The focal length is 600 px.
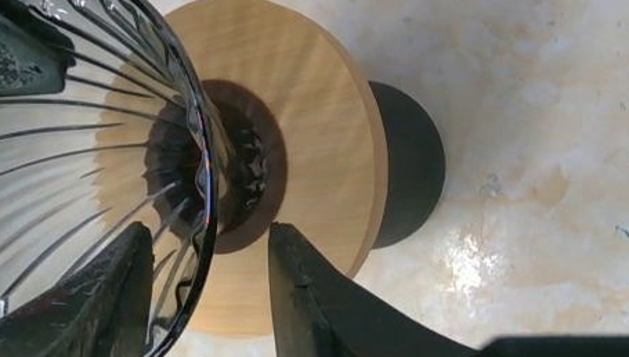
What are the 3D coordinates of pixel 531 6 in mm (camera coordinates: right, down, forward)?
(101, -82, 295)

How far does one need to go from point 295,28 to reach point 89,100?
0.243 ft

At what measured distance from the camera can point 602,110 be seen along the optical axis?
0.937 ft

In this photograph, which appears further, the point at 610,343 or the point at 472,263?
the point at 472,263

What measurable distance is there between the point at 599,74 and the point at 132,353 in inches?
10.03

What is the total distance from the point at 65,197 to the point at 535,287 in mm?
220

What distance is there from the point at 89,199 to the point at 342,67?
0.102 meters

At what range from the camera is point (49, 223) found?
0.198 metres

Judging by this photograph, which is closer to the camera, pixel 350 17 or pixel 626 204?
pixel 626 204

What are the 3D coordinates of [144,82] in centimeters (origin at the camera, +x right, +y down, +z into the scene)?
(-5.7, -3.2, 19.3)

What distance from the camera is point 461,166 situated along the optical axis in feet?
1.032

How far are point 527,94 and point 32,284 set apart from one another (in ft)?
0.769

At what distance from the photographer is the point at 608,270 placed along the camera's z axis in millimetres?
289

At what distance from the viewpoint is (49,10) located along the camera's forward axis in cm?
16.4

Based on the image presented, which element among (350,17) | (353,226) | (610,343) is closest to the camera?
(610,343)

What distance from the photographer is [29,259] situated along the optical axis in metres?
0.189

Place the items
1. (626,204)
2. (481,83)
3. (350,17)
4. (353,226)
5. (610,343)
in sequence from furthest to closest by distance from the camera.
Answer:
(350,17)
(481,83)
(626,204)
(353,226)
(610,343)

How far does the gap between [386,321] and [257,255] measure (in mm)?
116

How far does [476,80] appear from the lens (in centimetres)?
30.8

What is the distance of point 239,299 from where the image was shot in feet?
0.672

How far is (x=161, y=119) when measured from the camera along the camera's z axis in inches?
8.16

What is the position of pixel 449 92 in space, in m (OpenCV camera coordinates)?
(0.067, -0.044, 0.314)

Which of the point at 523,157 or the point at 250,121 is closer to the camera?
the point at 250,121
